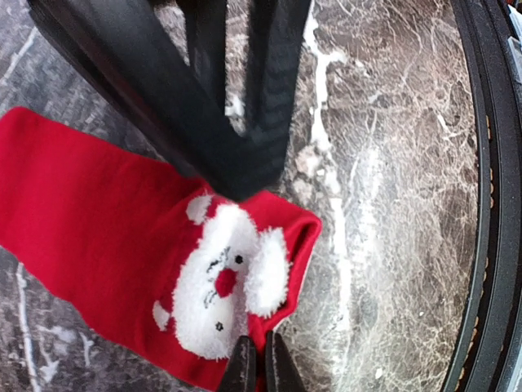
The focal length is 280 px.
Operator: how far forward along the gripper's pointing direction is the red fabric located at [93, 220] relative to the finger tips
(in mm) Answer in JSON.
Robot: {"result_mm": 39}
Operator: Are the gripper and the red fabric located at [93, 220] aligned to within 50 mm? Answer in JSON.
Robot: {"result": false}
